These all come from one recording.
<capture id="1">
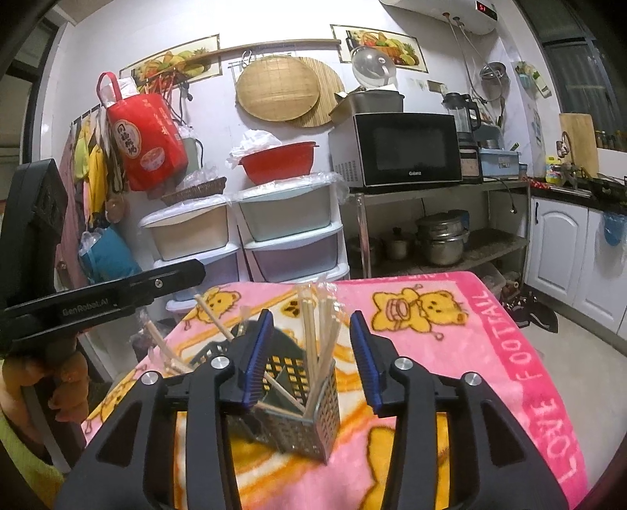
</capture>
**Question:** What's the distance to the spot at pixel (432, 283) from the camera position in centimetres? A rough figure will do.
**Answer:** 57 cm

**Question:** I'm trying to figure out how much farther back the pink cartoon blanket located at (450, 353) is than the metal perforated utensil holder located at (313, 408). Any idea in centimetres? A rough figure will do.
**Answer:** 15 cm

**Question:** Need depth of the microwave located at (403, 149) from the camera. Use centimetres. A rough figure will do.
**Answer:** 72 cm

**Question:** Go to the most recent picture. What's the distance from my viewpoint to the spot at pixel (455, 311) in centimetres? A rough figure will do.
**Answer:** 43 cm

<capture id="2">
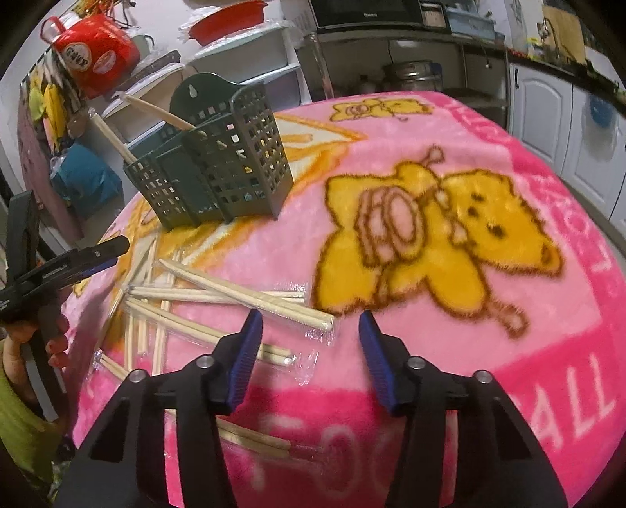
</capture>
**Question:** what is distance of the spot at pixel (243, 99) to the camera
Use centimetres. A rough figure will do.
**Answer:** 16 cm

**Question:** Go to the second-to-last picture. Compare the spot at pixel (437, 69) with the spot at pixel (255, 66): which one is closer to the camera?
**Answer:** The spot at pixel (255, 66)

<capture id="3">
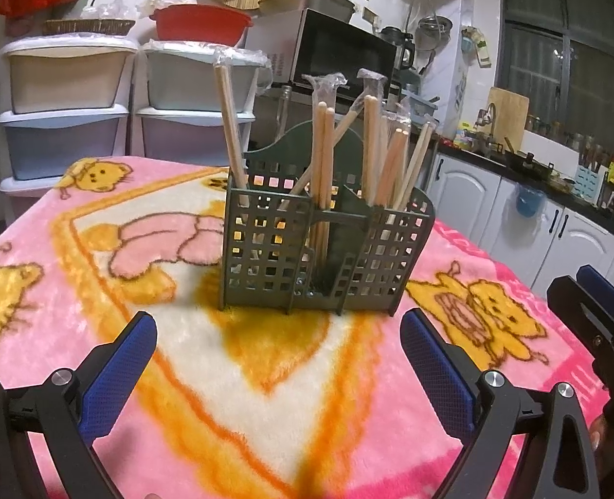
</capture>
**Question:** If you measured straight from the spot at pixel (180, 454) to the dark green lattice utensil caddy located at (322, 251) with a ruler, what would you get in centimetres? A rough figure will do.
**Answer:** 18 cm

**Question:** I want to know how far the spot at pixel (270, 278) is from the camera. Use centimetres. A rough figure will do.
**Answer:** 24 cm

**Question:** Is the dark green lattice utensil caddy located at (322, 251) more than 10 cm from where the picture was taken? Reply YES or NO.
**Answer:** YES

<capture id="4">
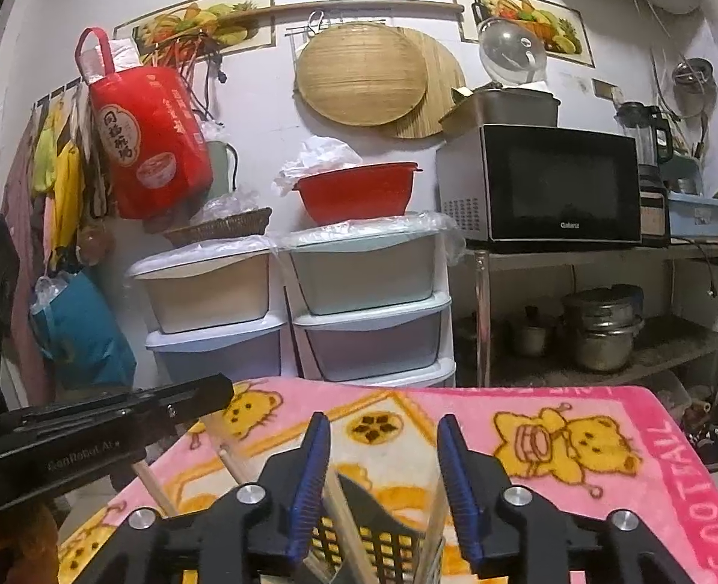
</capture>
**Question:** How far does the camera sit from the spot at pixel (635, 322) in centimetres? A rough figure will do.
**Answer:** 79 cm

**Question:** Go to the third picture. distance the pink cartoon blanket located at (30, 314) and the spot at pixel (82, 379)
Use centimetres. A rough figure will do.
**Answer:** 19 cm

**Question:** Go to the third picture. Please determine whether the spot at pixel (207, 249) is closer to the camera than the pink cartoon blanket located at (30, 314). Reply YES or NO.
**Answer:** NO

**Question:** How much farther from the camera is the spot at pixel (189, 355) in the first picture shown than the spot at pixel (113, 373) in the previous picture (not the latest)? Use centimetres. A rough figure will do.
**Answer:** 37 cm

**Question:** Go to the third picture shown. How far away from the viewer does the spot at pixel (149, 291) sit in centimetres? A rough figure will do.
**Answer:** 24 cm

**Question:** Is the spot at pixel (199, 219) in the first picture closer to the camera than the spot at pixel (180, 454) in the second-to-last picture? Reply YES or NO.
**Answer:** NO

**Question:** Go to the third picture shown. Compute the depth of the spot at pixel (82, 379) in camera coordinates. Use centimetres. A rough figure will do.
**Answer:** 6 cm

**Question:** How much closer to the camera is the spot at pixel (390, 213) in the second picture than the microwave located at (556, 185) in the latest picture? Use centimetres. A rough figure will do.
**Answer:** 51 cm

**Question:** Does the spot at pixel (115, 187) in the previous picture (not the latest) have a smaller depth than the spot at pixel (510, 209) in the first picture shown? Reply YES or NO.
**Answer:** YES

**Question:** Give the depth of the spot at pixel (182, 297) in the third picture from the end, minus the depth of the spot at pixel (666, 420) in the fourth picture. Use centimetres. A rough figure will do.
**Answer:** -21 cm

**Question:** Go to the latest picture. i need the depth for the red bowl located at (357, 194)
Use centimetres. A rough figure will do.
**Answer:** 75 cm

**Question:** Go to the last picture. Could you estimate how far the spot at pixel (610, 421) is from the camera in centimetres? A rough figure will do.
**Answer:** 44 cm

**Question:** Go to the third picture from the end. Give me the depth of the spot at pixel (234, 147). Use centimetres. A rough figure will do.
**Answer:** 18 cm

